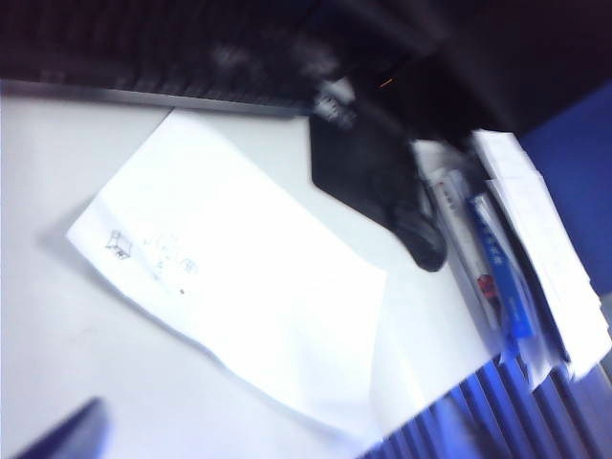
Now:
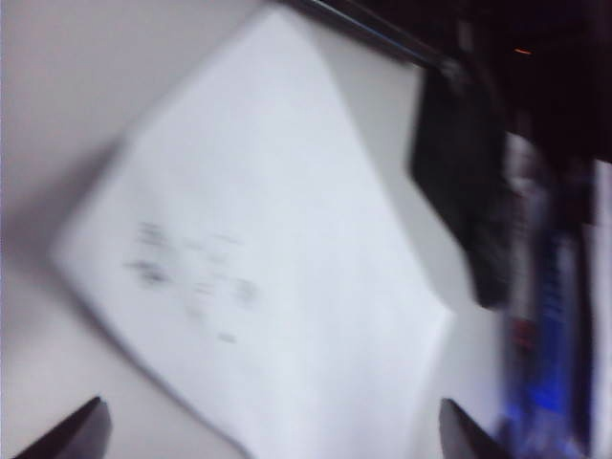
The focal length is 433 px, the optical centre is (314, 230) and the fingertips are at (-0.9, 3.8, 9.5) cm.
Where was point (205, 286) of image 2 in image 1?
[159, 262]
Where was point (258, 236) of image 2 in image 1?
[193, 234]
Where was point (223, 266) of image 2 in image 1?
[169, 251]
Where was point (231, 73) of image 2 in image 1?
[155, 150]
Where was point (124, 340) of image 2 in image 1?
[109, 282]
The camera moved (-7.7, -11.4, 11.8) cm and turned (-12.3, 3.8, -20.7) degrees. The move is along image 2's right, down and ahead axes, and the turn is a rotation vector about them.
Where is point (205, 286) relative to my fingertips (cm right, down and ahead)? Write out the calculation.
Match in image 1: (159, 262)
Lens distortion: small
Without the rotation = (159, 262) rotated by (12.3, -3.8, 20.7) degrees = (138, 105)
Shift in y = 105 - 286 = -181 px
Pixels from centre = 105 - 230 = -125 px
Depth = (focal length * move down - pixels from centre * move ahead) / shift = (433 * (-11.4) - (-125) * 11.8) / (-181) = (-4936.2 - (-1475)) / (-181) = -3461.2 / (-181) = 19.1 cm
Right of the camera = (x - centre x) * depth / focal length = (205 - 314) * 19.1 / 433 = -4.8 cm
Down from the camera = (y - centre y) * depth / focal length = (286 - 230) * 19.1 / 433 = 2.5 cm
Offset = (right, down, depth) - fingertips = (-4.8, 2.5, 19.1) - (-0.9, 3.8, 9.5) = (-3.9, -1.3, 9.6) cm
Would closing now pinch that exact spot? no
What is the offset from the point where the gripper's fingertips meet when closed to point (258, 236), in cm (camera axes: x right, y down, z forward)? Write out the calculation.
Match in image 1: (193, 234)
Lens distortion: small
Without the rotation = (193, 234) rotated by (12.3, -3.8, 20.7) degrees = (181, 90)
Shift in y = 90 - 236 = -146 px
Pixels from centre = 90 - 230 = -140 px
Depth = (focal length * move down - pixels from centre * move ahead) / shift = (433 * (-11.4) - (-140) * 11.8) / (-146) = (-4936.2 - (-1652)) / (-146) = -3284.2 / (-146) = 22.5 cm
Right of the camera = (x - centre x) * depth / focal length = (258 - 314) * 22.5 / 433 = -2.9 cm
Down from the camera = (y - centre y) * depth / focal length = (236 - 230) * 22.5 / 433 = 0.3 cm
Offset = (right, down, depth) - fingertips = (-2.9, 0.3, 22.5) - (-0.9, 3.8, 9.5) = (-2.0, -3.5, 13.0) cm
Would closing now pinch that exact spot? no
